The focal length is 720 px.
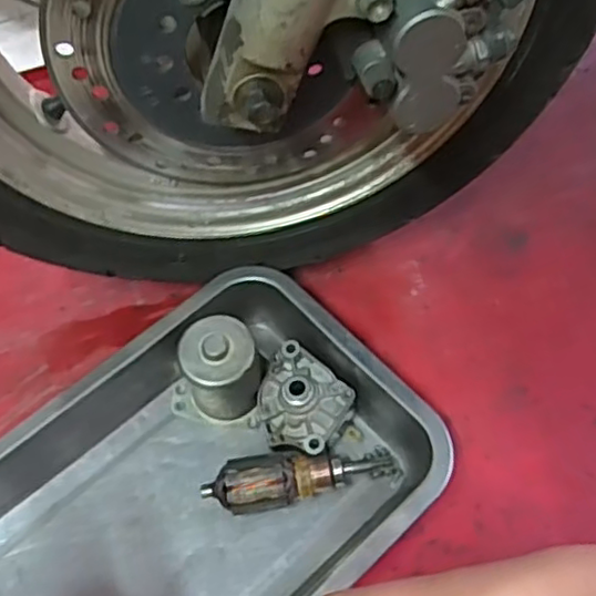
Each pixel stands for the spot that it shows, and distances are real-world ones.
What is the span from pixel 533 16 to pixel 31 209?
31.4cm

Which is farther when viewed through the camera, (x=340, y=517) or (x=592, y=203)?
(x=592, y=203)

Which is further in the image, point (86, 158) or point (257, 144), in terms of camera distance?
point (86, 158)

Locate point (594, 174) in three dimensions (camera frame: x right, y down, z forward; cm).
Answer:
(24.3, -10.1, 57.4)

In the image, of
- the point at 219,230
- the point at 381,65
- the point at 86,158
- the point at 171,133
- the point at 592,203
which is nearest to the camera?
the point at 381,65

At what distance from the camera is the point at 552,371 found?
1.659 ft

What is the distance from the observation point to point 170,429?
19.62 inches

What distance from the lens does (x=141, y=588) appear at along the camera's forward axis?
447 millimetres

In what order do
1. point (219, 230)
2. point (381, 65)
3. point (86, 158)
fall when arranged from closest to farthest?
point (381, 65)
point (86, 158)
point (219, 230)

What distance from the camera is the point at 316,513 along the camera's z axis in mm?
464

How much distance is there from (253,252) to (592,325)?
254mm

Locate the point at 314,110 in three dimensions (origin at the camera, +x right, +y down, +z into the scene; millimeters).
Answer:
(9, -104, 393)

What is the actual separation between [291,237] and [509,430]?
0.656 feet

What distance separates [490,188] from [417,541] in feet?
0.923

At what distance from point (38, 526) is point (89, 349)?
12.8 cm

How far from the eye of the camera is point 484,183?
0.573 metres

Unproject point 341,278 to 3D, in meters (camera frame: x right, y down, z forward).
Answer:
(0.034, -0.015, 0.550)

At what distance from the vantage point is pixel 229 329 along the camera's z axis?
1.493ft

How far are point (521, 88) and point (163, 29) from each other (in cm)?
22.0

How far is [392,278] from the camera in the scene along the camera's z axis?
547 millimetres

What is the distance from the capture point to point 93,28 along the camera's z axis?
0.329 meters

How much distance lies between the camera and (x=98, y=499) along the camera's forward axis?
0.478 m

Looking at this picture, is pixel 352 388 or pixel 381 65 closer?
pixel 381 65
